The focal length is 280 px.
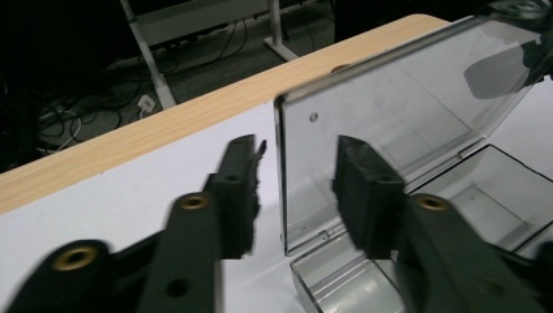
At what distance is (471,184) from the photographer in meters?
0.245

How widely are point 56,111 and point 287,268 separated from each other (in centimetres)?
183.8

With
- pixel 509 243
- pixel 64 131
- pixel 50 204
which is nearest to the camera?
pixel 509 243

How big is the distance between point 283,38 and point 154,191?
1.858 m

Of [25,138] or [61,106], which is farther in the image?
[61,106]

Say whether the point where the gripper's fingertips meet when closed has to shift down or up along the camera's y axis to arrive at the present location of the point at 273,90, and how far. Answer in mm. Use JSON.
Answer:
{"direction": "up", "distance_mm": 98}

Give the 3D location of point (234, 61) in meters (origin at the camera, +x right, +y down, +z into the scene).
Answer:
(-0.269, -0.597, 1.782)

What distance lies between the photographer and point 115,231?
9.81 inches

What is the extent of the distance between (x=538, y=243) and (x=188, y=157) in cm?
30.9

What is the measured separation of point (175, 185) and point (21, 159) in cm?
132.6

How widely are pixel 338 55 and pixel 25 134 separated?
1517mm

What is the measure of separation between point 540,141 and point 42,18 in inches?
65.80

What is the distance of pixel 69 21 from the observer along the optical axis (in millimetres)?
1175

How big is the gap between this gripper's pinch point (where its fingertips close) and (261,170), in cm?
17.3

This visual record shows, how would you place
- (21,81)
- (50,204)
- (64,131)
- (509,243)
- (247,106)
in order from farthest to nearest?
1. (21,81)
2. (64,131)
3. (247,106)
4. (50,204)
5. (509,243)

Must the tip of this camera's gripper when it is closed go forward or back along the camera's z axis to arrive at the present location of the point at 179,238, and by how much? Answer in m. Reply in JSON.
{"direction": "back", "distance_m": 0.050}

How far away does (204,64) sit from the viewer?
5.893 feet

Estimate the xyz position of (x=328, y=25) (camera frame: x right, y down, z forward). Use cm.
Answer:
(36.4, -93.3, 200.5)

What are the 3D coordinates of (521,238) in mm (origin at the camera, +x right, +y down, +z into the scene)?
(183, 61, 211)

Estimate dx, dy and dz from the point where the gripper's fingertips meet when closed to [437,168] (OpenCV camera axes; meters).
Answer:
(0.108, 0.007, 0.094)

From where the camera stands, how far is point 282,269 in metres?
0.213

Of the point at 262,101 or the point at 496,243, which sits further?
the point at 262,101

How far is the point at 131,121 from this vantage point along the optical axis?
1.431 metres

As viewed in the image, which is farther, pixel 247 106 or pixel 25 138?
pixel 25 138

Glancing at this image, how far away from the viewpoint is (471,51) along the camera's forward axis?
139 mm

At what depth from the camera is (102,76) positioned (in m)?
1.348

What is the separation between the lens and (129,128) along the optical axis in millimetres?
381
